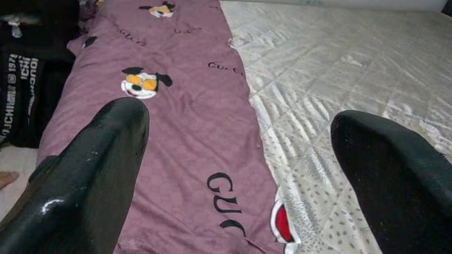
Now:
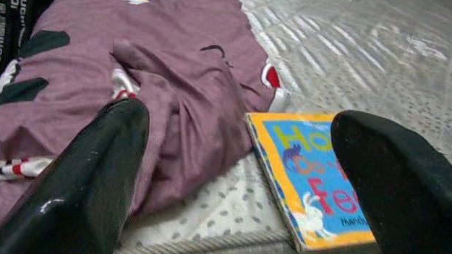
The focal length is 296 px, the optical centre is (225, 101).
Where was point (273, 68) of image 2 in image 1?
[282, 207]
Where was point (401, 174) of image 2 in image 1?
on the gripper
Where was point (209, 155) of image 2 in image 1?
out of view
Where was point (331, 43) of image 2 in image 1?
hidden
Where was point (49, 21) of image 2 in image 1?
[57, 136]
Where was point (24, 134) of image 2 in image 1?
out of view
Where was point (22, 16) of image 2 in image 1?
[32, 86]
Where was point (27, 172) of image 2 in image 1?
out of view
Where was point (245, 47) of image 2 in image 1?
[254, 177]
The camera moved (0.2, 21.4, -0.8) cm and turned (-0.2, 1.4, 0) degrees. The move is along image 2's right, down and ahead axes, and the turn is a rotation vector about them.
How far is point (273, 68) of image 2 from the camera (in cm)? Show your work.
Same point in image 1: (282, 207)
Lens distortion: small
Without the rotation = (282, 207) rotated by (0.2, -1.4, 0) degrees = (274, 205)
Shift in y = 205 − 68 = 137 px
Pixels from centre = 205 − 101 = 104 px
Depth = (focal length × move down − pixels from centre × move ahead) / shift = (296 × 21.4 − 104 × (-0.8)) / 137 = (6334.4 − (-83.2)) / 137 = 6417.6 / 137 = 46.8 cm
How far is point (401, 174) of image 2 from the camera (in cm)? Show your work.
Same point in image 1: it moves with the camera, so can't triangulate
Estimated depth ≈ 6.7 cm
